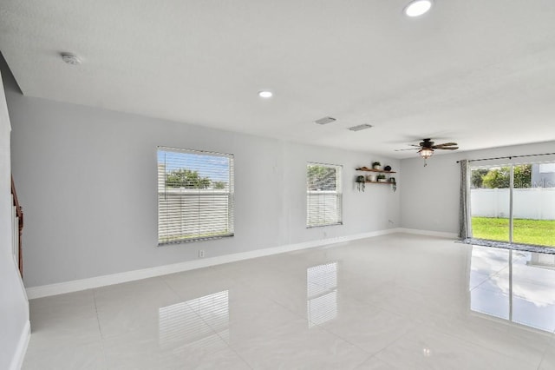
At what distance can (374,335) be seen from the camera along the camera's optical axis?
2.35m

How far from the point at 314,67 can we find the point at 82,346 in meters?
3.33

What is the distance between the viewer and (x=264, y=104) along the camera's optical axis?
3.51 m

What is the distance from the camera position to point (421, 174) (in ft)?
27.2

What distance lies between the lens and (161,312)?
9.30 feet

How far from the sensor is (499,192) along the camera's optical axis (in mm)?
6863

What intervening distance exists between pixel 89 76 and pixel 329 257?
483cm

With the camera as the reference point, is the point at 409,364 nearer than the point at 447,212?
Yes

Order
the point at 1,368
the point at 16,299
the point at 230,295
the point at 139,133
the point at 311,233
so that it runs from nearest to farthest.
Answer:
the point at 1,368 < the point at 16,299 < the point at 230,295 < the point at 139,133 < the point at 311,233

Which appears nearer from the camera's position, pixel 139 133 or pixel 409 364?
pixel 409 364

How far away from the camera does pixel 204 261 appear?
4.58 metres

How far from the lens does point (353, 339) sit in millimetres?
2293

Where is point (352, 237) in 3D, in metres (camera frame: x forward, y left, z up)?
(7.25, -2.17, -1.52)

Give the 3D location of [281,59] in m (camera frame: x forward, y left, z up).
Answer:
(2.34, -0.04, 1.17)

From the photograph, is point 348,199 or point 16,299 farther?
point 348,199

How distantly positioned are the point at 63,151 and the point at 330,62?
144 inches

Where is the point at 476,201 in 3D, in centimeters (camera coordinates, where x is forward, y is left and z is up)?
(728, -577, -49)

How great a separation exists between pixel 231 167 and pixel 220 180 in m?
0.36

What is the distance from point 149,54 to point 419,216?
870 cm

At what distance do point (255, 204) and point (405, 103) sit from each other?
3.25 metres

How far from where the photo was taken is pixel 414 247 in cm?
617

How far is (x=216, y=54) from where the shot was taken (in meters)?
2.26

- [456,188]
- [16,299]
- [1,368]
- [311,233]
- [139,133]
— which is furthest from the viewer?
[456,188]
